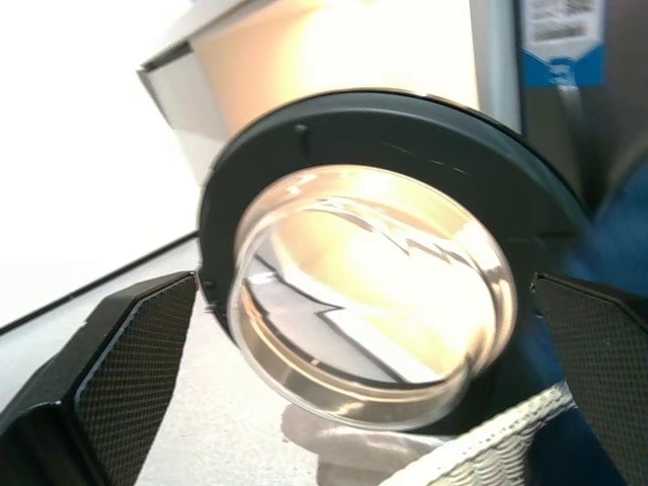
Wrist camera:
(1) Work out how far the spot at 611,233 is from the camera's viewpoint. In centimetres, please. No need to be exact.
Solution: 34
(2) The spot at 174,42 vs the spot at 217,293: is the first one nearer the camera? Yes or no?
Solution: No
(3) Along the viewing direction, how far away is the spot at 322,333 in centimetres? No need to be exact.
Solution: 42
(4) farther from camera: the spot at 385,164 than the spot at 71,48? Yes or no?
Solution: No
